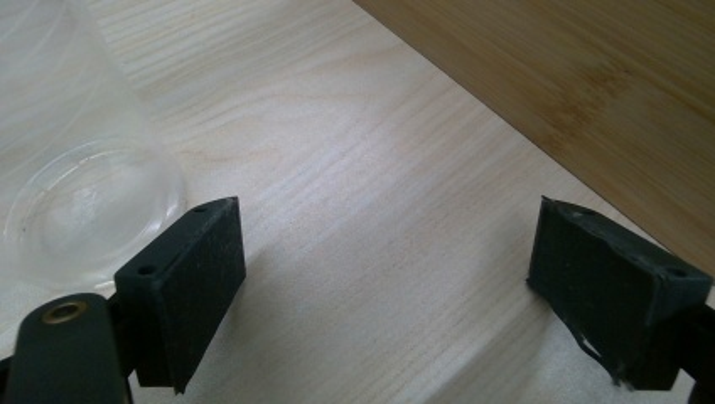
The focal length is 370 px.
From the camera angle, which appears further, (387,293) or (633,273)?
(387,293)

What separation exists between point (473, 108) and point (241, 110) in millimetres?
83

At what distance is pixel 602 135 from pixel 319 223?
0.084 metres

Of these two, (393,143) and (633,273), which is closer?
(633,273)

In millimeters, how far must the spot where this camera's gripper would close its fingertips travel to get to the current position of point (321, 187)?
24

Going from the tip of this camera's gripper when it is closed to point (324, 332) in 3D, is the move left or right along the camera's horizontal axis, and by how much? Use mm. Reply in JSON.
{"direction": "left", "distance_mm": 18}

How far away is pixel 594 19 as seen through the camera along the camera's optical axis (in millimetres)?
87

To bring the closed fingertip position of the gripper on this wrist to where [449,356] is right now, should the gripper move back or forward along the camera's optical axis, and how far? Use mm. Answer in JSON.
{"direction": "back", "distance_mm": 21}

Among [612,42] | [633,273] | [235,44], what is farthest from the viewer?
[235,44]

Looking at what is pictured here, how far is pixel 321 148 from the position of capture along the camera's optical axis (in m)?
0.123

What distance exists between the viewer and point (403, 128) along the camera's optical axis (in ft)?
0.415

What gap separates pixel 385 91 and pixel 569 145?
64mm

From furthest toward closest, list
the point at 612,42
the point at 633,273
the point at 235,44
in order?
the point at 235,44, the point at 612,42, the point at 633,273

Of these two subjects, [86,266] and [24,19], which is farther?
[24,19]

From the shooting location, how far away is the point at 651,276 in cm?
6.0

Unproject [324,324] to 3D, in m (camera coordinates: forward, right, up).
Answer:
(0.096, -0.009, -0.032)

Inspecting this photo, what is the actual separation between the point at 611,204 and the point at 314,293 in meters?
0.094

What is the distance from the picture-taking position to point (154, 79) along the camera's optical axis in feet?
0.454

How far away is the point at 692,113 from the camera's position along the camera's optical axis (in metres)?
0.082

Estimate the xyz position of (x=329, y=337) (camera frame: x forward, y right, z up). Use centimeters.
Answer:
(9.5, -0.7, -3.5)

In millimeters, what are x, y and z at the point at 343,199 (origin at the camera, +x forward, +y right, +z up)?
(114, -4, 1)

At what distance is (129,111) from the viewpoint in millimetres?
131

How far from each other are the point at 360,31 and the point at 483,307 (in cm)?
11.7

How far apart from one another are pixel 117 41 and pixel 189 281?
0.134 meters

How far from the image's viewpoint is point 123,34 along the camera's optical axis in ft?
0.496

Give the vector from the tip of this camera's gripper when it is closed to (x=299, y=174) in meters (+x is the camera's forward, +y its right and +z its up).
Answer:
(0.004, -0.028, 0.016)

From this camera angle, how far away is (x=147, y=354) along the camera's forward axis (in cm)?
6.1
